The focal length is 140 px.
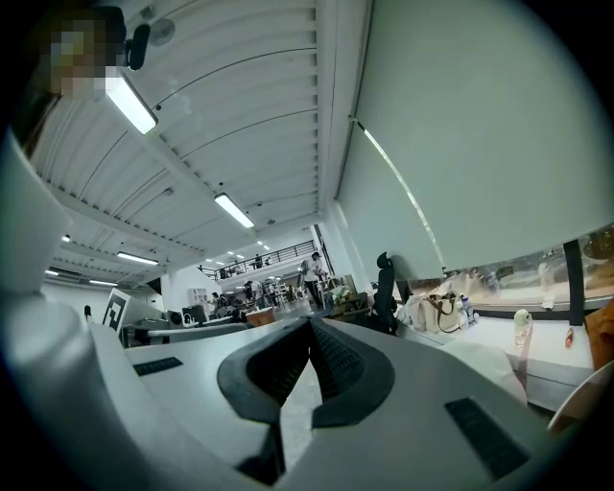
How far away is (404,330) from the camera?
1.276 m

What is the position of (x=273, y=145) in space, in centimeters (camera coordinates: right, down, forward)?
(-49.9, -141.6, 172.1)

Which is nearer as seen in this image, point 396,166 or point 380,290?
point 396,166

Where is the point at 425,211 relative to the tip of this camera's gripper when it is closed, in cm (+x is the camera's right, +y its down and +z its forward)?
(88.1, -33.0, 80.5)

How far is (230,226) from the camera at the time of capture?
3.286 m

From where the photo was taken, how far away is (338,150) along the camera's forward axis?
5.859 feet

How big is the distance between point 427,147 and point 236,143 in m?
2.002

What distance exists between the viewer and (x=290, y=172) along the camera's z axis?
232.2 cm

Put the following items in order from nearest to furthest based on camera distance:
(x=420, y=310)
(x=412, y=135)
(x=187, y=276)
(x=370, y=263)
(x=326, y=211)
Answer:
(x=412, y=135), (x=420, y=310), (x=370, y=263), (x=326, y=211), (x=187, y=276)

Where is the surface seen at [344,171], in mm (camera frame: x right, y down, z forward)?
(551, -1219, 2107)

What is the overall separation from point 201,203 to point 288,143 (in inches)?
71.83

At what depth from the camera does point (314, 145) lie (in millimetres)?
1928

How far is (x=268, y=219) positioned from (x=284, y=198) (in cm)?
86.7

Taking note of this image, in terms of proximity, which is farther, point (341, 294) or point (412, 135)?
point (341, 294)

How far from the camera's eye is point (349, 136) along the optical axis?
155.3cm

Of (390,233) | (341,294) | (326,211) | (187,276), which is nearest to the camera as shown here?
(390,233)

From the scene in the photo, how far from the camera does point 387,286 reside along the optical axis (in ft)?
4.458

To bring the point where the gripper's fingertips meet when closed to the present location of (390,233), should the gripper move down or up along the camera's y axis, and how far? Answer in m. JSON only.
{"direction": "up", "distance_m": 0.211}

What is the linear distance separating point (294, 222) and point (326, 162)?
2.221 m

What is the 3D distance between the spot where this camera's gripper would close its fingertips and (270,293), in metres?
4.939

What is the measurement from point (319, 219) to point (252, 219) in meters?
1.822

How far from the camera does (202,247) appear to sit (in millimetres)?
3718

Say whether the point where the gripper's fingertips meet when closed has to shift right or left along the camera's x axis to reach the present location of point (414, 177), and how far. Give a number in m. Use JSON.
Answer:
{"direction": "right", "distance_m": 0.805}

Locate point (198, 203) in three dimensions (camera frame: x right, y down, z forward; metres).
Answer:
(-2.000, -0.789, 2.151)

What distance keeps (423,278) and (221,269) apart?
547.5 cm

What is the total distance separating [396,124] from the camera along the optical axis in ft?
2.685
